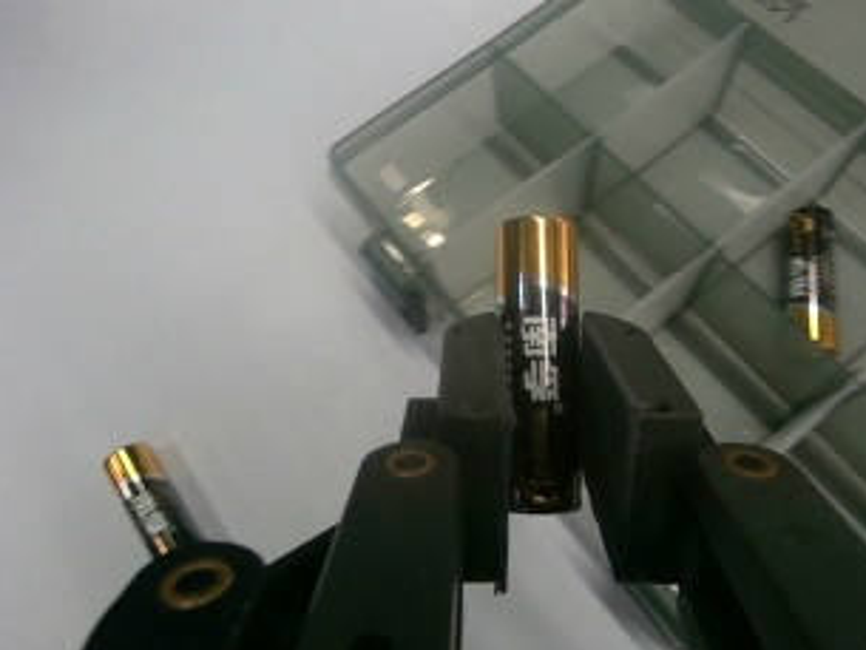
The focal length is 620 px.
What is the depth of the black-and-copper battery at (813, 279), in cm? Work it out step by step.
Physical size ≈ 1.3 cm
Edge pixels: (789, 281), (834, 279)
Size in the image = sqrt((834 - 789)^2 + (281 - 279)^2) = 45 px
Distance from the camera = focal length * physical size / size in the image = 620 * 1.3 / 45 = 17.9 cm
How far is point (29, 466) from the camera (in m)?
0.204
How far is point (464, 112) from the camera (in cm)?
21.1
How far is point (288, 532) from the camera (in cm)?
19.0
